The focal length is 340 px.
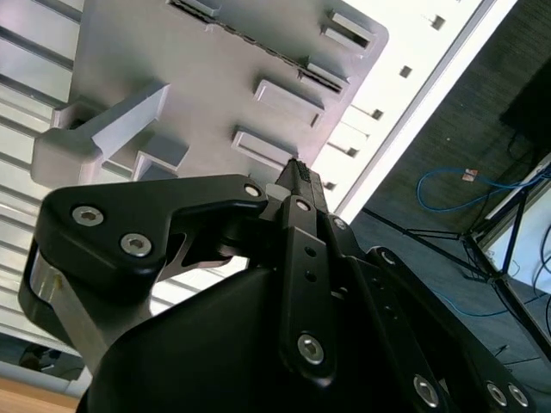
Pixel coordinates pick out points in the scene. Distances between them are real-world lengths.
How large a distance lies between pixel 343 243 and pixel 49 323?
0.088 m

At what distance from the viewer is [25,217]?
36.8cm

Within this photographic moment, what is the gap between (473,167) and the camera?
1191 mm

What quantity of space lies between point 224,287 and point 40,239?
0.043 metres

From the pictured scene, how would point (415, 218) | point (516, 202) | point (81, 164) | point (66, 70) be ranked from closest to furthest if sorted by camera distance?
1. point (81, 164)
2. point (66, 70)
3. point (516, 202)
4. point (415, 218)

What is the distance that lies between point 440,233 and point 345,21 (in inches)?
49.63

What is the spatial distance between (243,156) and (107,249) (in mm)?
246

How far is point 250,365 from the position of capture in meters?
0.065

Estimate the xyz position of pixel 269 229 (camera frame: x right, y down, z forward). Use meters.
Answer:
(-0.002, 0.009, 0.116)

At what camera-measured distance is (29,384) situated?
0.804 meters

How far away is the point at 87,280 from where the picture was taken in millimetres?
74

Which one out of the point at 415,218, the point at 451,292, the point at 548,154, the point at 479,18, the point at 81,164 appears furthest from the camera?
the point at 451,292

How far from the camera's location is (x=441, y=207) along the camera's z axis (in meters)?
1.288

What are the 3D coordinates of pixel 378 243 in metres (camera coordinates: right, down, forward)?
(0.424, 0.161, 1.390)

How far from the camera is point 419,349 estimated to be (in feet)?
0.255

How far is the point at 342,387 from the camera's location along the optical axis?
6.8cm

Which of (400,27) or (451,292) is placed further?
(451,292)

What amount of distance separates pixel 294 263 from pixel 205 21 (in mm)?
212

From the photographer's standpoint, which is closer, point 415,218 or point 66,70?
point 66,70

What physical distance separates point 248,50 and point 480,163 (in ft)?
3.862

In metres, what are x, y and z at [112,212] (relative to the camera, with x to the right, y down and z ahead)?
(-0.039, 0.002, 0.081)

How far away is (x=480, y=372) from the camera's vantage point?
3.31 inches
